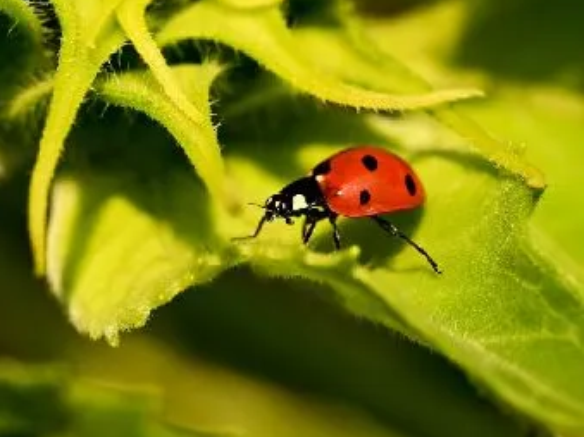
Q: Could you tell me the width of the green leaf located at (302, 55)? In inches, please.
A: 0.1
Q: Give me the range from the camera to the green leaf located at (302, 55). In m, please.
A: 0.162
